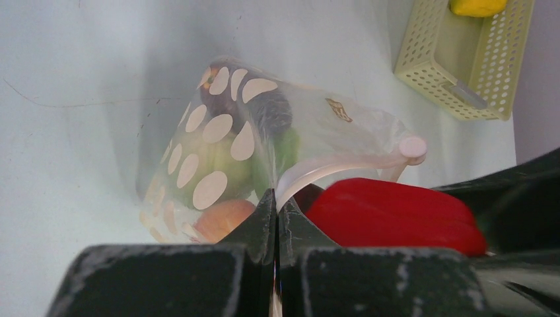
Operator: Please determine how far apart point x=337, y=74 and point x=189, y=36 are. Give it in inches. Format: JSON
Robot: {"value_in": 8.8}
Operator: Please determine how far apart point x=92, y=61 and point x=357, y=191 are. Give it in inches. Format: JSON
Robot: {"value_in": 12.5}
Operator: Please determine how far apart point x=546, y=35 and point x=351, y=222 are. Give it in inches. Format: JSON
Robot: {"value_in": 31.0}
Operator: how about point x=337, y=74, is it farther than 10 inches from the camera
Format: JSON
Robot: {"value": true}
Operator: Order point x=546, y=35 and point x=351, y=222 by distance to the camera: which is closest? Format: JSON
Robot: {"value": "point x=351, y=222"}
